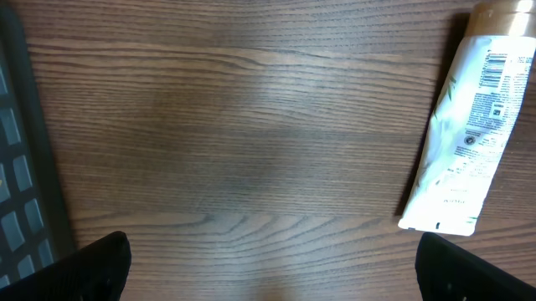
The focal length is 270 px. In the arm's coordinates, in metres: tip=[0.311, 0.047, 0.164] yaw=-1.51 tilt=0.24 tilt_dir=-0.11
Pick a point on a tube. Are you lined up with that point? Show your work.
Tube: at (473, 117)
Where the gripper would land: (260, 147)
Gap right in the picture ~ 0.184 m
Gap up in the picture ~ 0.034 m
Picture right, in the arm's axes = (cos(yaw), sin(yaw)) = (cos(-1.51), sin(-1.51)) = (0.061, -0.998)
Picture up, in the arm's axes = (-sin(yaw), cos(yaw)) = (0.998, 0.061)
Move = gap right * picture right + gap up * picture up = 0.184 * (0.061, -0.998) + 0.034 * (0.998, 0.061) = (0.045, -0.182) m
Target = tip + move = (0.311, 0.047) + (0.045, -0.182) = (0.356, -0.135) m
Length of the move = sqrt(0.045**2 + (-0.182)**2) = 0.187 m
Lined up (within 0.02 m)? 0.187 >= 0.02, so no
